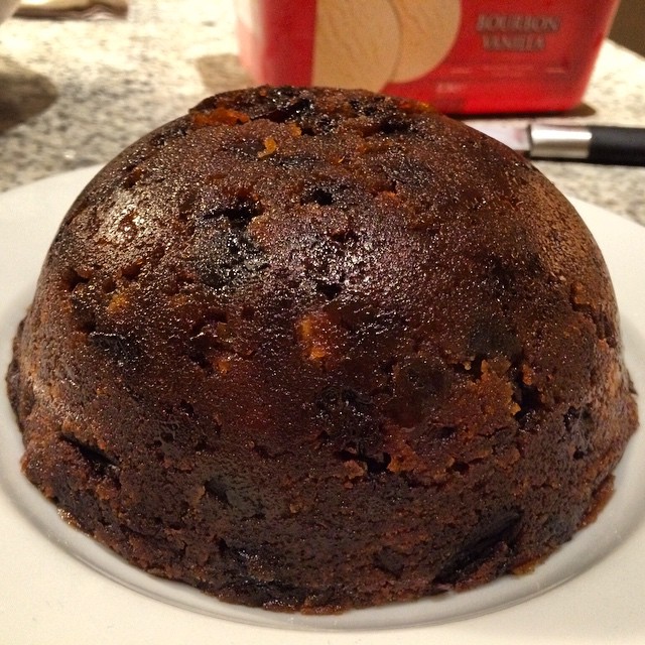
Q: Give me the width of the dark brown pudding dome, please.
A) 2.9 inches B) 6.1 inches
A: B
